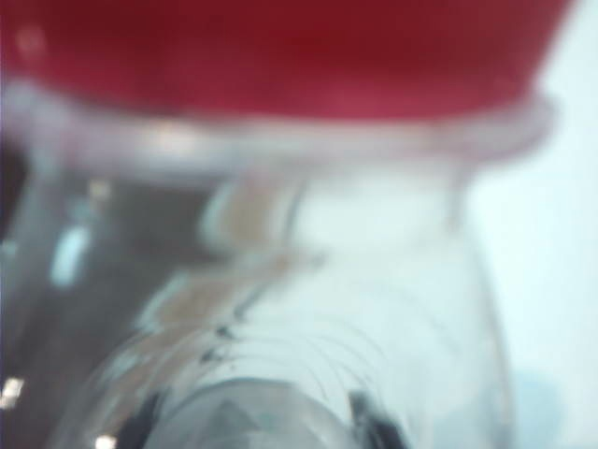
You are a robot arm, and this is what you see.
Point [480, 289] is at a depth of 23.0 centimeters.
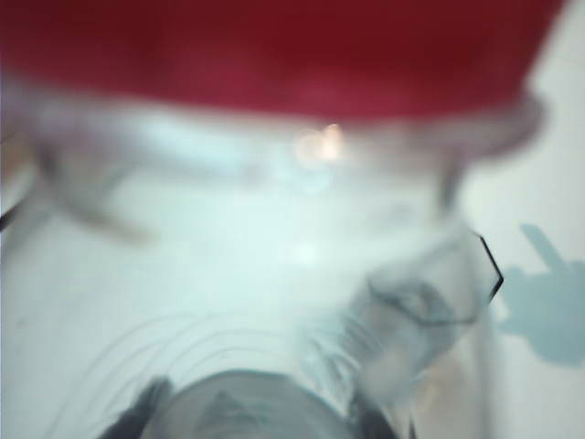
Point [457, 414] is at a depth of 28.1 centimeters.
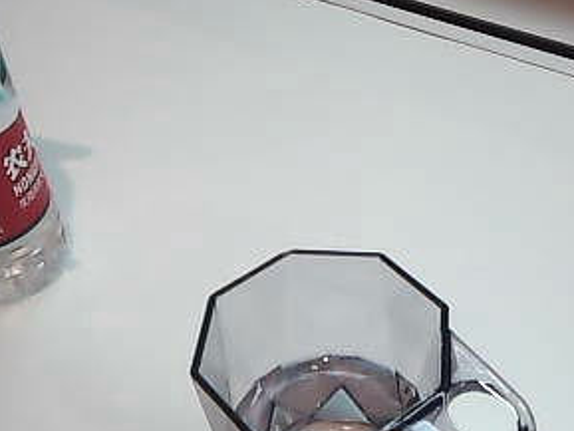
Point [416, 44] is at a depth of 57.1 centimeters.
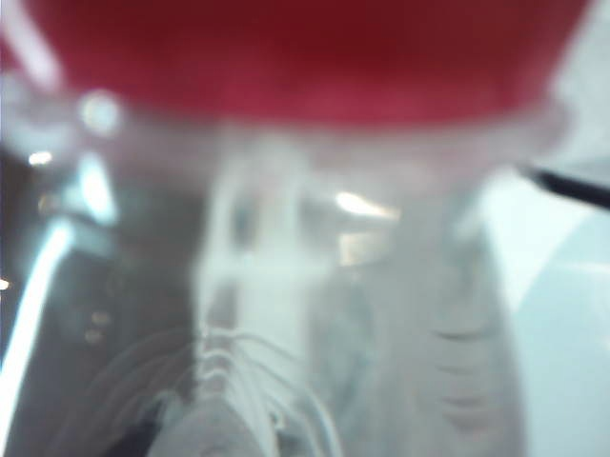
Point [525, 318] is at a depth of 18.2 centimeters.
